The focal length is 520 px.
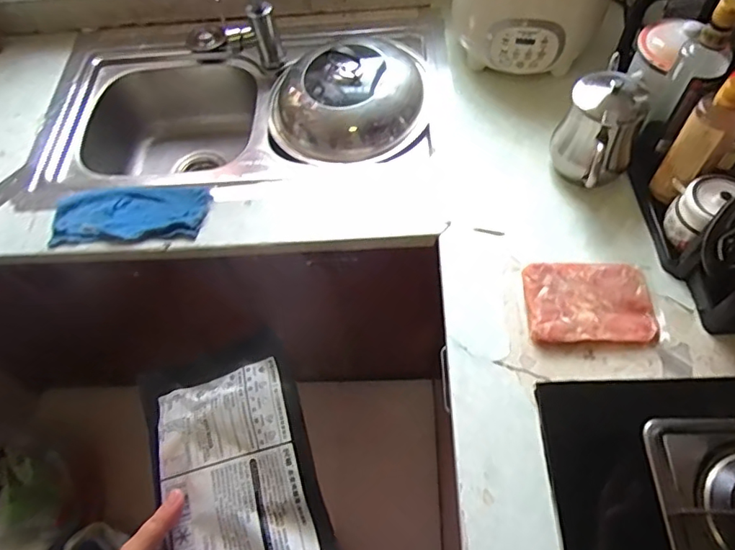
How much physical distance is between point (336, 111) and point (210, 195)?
27.2cm

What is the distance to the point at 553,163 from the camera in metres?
0.827

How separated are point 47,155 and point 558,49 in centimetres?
88.9

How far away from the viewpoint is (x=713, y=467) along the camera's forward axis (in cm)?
58.8

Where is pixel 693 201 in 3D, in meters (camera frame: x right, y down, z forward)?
(0.434, -0.098, 0.689)

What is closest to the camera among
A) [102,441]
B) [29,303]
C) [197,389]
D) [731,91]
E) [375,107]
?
[197,389]

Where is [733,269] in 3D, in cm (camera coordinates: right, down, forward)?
(44.9, -0.7, 63.5)

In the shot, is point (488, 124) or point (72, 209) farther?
point (488, 124)

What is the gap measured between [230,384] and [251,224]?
39.0 centimetres

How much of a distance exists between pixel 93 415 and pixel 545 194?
4.458 feet

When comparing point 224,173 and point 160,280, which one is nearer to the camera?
point 224,173

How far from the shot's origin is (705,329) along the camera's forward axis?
0.680 m

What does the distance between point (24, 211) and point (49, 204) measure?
0.043m

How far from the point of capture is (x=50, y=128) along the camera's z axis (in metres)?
0.933

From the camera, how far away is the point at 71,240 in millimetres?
815

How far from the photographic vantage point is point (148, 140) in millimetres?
1099

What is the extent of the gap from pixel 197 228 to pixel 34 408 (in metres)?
0.963

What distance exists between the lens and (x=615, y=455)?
81.1 cm

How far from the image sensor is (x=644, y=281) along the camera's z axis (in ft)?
2.317

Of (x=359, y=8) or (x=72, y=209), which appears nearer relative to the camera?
(x=72, y=209)

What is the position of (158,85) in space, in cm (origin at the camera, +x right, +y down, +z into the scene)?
(-42.5, -38.5, 105.2)

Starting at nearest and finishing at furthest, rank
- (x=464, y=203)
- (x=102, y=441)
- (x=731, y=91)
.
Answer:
1. (x=731, y=91)
2. (x=464, y=203)
3. (x=102, y=441)

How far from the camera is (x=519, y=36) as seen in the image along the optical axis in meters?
0.837
